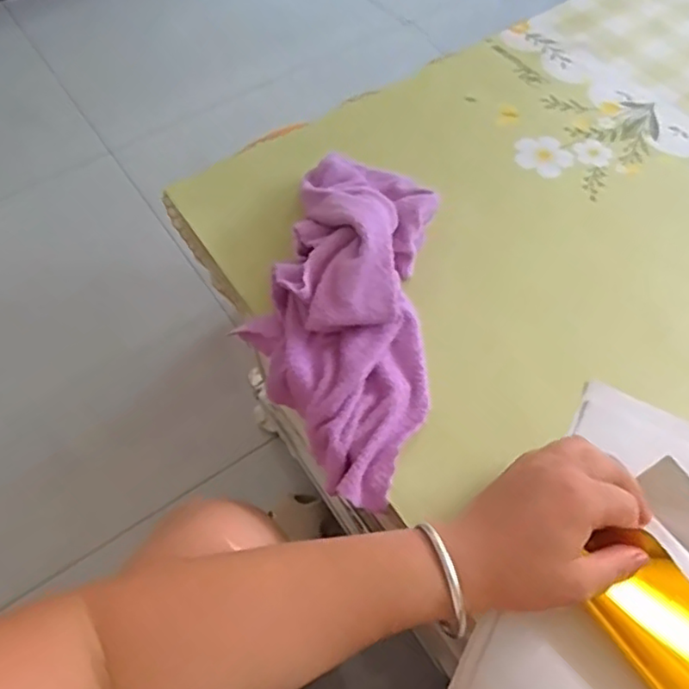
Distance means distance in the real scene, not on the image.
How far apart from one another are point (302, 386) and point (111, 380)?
755 millimetres

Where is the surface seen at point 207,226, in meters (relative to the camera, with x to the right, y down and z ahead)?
(-0.132, -0.114, 0.618)

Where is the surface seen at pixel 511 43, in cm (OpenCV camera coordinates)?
(19.1, -34.5, 72.7)

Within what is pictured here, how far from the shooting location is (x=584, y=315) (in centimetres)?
54.2

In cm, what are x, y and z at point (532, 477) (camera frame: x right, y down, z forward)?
(11.2, 7.9, 38.7)

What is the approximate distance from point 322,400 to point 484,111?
0.38 m

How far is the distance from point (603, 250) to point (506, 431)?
186 millimetres

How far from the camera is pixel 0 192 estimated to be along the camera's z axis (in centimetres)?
120.8

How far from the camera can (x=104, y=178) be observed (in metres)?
1.34

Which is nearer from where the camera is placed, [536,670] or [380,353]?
[536,670]

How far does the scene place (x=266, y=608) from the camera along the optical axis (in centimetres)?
34.6

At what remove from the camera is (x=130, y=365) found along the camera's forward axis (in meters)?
1.15

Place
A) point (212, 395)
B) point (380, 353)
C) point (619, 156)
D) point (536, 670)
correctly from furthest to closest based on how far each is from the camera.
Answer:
1. point (212, 395)
2. point (619, 156)
3. point (380, 353)
4. point (536, 670)

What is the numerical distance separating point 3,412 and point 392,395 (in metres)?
0.94

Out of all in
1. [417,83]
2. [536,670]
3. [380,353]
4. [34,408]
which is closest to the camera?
[536,670]

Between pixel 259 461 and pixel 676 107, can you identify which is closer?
pixel 676 107

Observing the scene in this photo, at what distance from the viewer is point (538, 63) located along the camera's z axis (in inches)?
27.81

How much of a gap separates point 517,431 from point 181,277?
0.76 meters

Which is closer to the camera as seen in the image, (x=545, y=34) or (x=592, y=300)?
(x=592, y=300)

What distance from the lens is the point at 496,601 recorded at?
36.4 cm

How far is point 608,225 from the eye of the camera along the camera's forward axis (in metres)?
0.57

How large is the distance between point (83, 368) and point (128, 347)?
81mm

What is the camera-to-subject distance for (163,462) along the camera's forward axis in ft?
4.47
